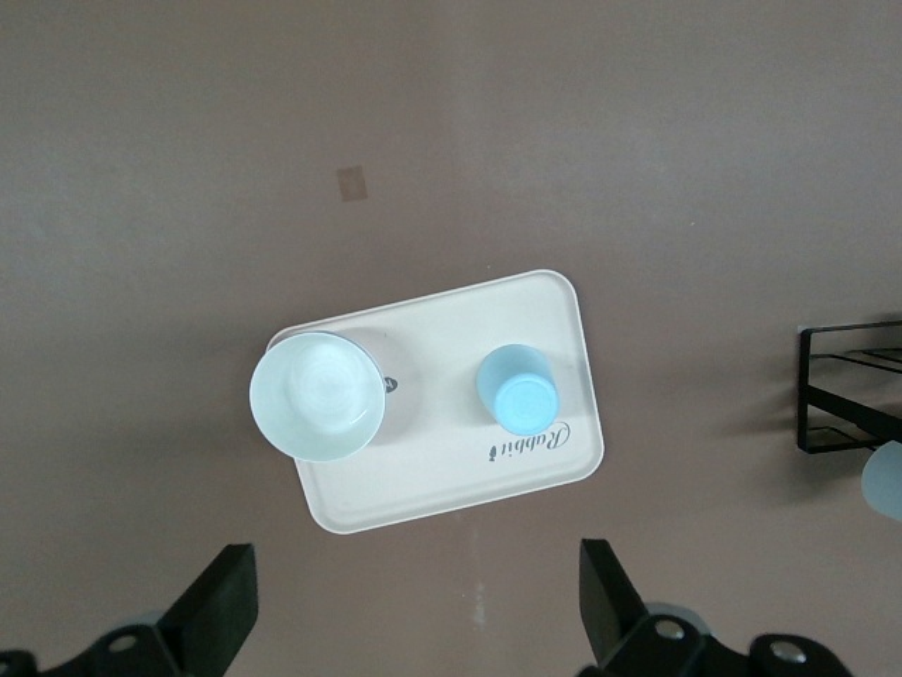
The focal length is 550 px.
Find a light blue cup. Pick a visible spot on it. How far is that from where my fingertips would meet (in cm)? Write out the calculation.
Where the fingertips would meet: at (421, 551), depth ≈ 16.4 cm
Light blue cup: at (515, 381), depth ≈ 45.8 cm
Ahead = object depth - fingertip depth = 45.8 - 16.4 = 29.4 cm
Right of the fingertips ≈ 6.0 cm
Down from the fingertips ≈ -3.1 cm
Total distance = sqrt(ahead^2 + right^2 + down^2) = sqrt(29.4^2 + 6.0^2 + (-3.1)^2) = 30.2 cm
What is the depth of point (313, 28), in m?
0.484
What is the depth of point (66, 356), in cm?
52.9
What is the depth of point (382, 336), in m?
0.536
